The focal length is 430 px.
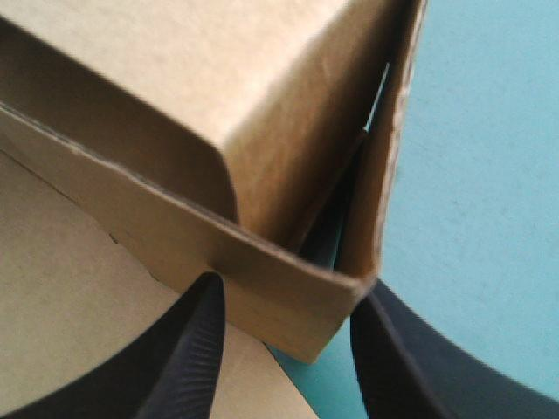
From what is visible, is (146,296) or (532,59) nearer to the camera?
(146,296)

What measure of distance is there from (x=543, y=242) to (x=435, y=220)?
0.209 feet

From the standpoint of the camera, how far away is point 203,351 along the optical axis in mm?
95

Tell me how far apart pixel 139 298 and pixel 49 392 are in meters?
0.066

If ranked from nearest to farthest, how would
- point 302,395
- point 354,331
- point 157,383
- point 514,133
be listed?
point 157,383, point 354,331, point 302,395, point 514,133

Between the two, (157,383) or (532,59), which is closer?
(157,383)

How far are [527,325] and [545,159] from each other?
0.109m

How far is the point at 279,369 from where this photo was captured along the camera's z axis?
239 millimetres

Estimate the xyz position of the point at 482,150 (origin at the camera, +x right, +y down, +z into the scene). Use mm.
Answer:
(134, -25, 286)

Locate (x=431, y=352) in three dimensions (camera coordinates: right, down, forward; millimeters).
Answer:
(28, 30, 79)

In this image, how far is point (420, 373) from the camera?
2.84 inches

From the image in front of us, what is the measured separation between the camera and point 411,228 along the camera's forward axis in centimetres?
26.7

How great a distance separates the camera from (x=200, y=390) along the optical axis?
0.307ft

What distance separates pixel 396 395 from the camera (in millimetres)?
80

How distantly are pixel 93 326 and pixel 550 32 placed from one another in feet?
1.217

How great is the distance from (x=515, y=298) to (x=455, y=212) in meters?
0.058

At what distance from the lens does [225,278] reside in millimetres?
139

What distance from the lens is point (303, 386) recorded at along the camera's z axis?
0.237 metres

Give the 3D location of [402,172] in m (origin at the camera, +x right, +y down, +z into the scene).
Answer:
(0.081, -0.011, 0.282)

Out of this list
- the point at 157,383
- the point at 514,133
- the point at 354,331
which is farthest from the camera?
the point at 514,133

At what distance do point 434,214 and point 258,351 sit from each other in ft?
0.442

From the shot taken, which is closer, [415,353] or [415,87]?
[415,353]

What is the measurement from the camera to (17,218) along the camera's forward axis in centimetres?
27.6
